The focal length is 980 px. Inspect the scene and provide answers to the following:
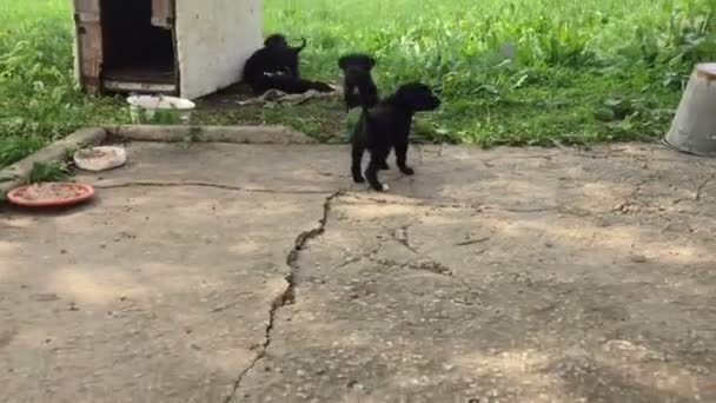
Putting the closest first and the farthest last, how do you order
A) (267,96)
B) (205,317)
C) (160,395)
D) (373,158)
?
(160,395) → (205,317) → (373,158) → (267,96)

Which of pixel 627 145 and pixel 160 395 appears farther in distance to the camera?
pixel 627 145

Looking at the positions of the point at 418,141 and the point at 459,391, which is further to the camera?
the point at 418,141

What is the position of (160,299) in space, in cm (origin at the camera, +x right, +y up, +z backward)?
(-72, -36, -354)

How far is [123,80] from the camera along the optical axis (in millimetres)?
7355

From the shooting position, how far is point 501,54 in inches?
328

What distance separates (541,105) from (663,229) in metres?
2.61

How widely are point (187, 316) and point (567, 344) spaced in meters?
1.29

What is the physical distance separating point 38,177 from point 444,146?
2.37 meters

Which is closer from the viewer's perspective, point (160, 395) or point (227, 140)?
point (160, 395)

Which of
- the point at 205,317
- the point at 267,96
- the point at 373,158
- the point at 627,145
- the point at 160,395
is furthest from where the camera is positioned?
the point at 267,96

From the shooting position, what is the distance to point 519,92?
7.32 meters

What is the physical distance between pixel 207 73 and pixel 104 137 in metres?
1.50

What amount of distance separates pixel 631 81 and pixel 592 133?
1607mm

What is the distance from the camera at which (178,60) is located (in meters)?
7.12

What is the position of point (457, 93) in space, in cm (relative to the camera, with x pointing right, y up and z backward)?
(73, 79, -716)

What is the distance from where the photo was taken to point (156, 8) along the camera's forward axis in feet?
23.3

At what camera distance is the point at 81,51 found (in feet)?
24.1

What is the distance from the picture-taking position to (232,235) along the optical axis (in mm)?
4289

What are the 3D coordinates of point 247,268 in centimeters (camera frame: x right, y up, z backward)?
(-44, -26, -387)

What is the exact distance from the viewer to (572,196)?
16.2 feet

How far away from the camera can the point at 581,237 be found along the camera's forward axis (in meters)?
4.29

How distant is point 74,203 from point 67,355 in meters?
1.70
